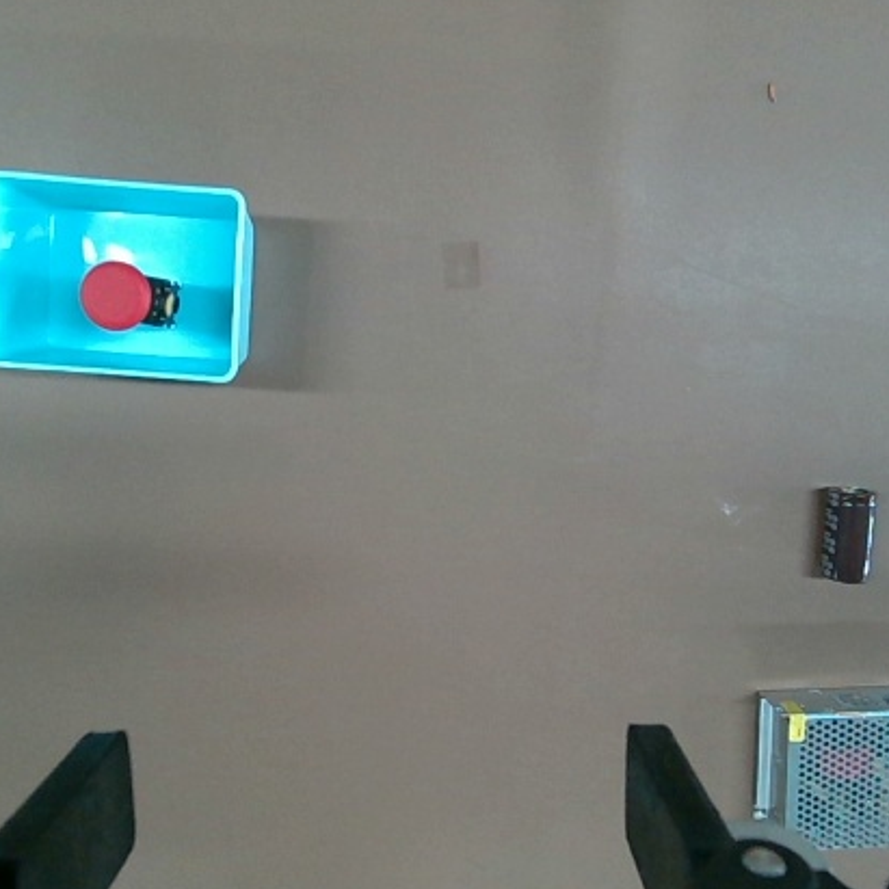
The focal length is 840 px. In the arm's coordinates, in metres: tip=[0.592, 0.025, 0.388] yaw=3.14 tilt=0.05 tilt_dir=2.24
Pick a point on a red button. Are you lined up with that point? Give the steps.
Red button: at (115, 290)
Where the gripper would land: (404, 450)
Error right in the picture ≈ -0.156 m
Error up in the picture ≈ 0.104 m
Picture right, in the arm's axes = (cos(yaw), sin(yaw)) = (cos(3.14), sin(3.14)) = (-1.000, 0.002)
Picture up, in the arm's axes = (-sin(yaw), cos(yaw)) = (-0.002, -1.000)
Move = error right × picture right + error up × picture up = -0.156 × (-1.000, 0.002) + 0.104 × (-0.002, -1.000) = (0.156, -0.104) m
Goal = tip + move = (0.592, 0.025) + (0.156, -0.104) = (0.748, -0.079) m
Distance to move = √(0.156² + (-0.104)²) = 0.187 m
Lined up (within 0.02 m)? 0.187 ≥ 0.02, so no
